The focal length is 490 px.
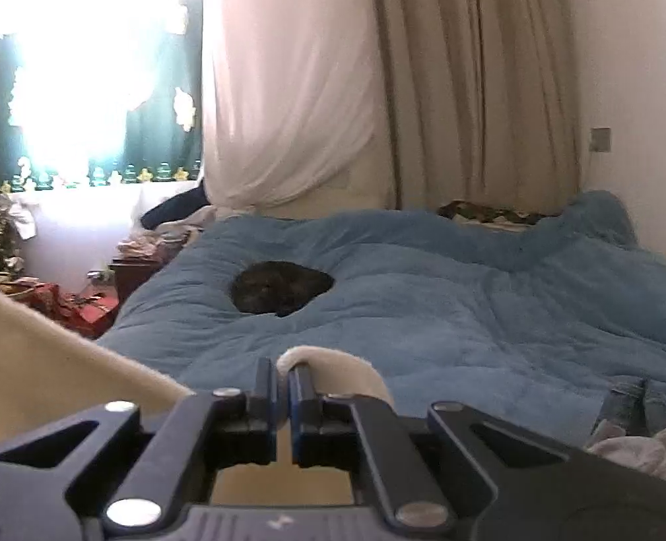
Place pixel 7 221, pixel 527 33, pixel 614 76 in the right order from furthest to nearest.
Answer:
pixel 7 221 → pixel 527 33 → pixel 614 76

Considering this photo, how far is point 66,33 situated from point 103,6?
24.9cm

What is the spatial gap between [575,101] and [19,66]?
261.1 cm

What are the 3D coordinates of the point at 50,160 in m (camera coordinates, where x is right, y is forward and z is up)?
(-1.411, 2.144, 0.551)

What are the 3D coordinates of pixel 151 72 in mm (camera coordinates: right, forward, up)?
(-798, 1969, 884)

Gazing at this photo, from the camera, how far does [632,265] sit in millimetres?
1068

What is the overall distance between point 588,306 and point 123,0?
2.220m

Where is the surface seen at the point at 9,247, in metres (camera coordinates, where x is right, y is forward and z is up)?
(-1.850, 2.396, 0.121)

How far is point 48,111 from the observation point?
6.793ft

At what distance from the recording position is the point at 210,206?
203.5 centimetres

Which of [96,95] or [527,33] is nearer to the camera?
[527,33]

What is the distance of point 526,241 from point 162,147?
1550mm

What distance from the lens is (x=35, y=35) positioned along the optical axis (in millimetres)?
1967

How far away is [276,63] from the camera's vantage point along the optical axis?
1873 millimetres

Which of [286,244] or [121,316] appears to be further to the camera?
[286,244]

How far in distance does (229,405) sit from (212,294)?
1.274 m

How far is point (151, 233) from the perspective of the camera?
209.9 centimetres

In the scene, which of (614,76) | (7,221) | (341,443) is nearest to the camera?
(341,443)

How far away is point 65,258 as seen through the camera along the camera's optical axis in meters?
2.373

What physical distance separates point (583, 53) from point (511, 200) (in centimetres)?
64.6

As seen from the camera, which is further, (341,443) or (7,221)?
(7,221)

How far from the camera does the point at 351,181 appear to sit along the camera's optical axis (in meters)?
1.952

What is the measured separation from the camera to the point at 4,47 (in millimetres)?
1986
